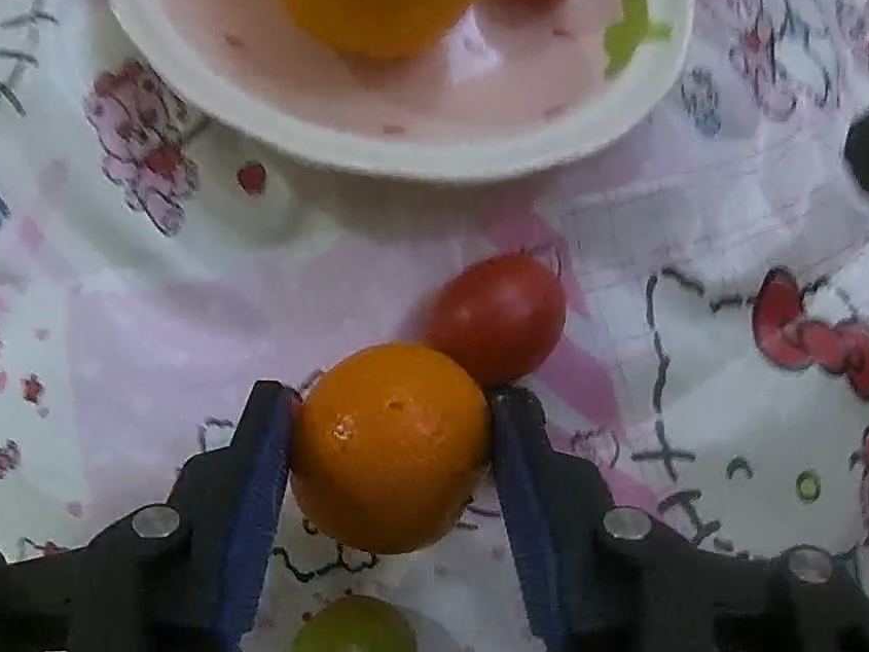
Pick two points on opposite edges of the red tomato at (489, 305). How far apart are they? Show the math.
Actual size ≈ 3.2 cm
Endpoints: (453, 277), (551, 354)
Size in pixels = sqrt((551 - 453)^2 + (354 - 277)^2) = 125 px
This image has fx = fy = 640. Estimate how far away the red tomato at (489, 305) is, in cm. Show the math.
Distance from the camera = focal length * actual size / size in pixels = 640 * 3.2 / 125 = 16.4 cm
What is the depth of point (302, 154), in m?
0.148
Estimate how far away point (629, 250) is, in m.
0.183
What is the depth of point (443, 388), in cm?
11.6
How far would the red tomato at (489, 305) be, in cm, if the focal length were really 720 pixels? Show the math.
Distance from the camera = focal length * actual size / size in pixels = 720 * 3.2 / 125 = 18.4 cm
